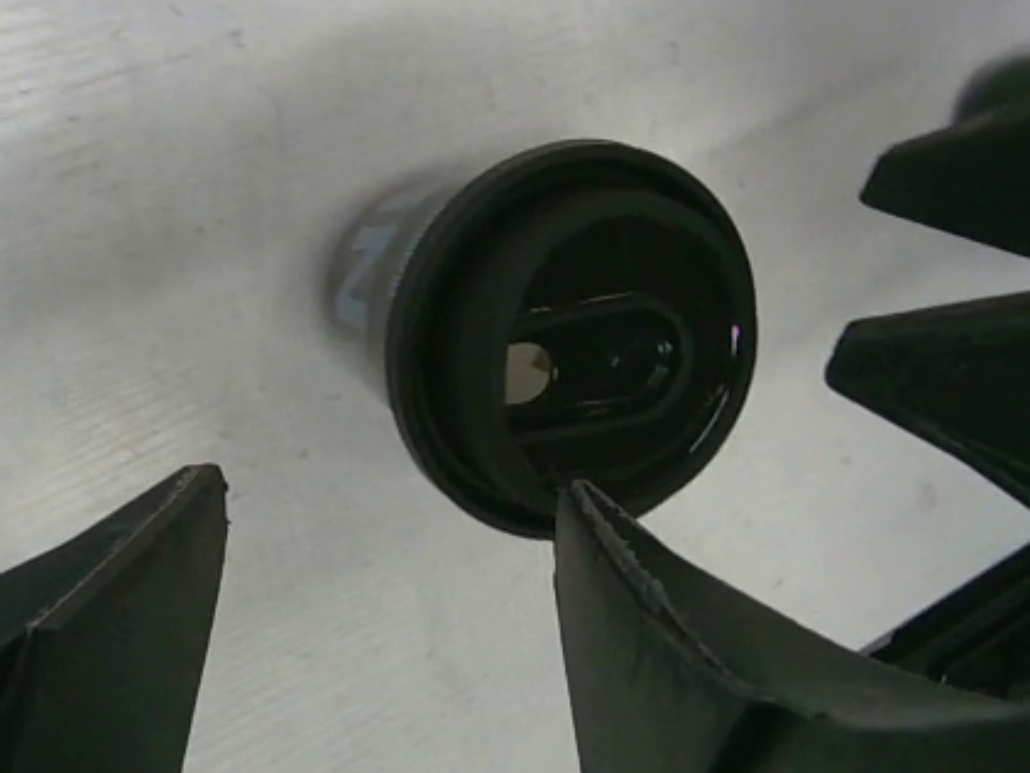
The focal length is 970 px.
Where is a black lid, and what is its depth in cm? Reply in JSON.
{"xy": [583, 270], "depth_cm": 19.4}
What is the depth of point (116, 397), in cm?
27.1
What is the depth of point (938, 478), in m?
0.42
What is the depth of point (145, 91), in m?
0.26
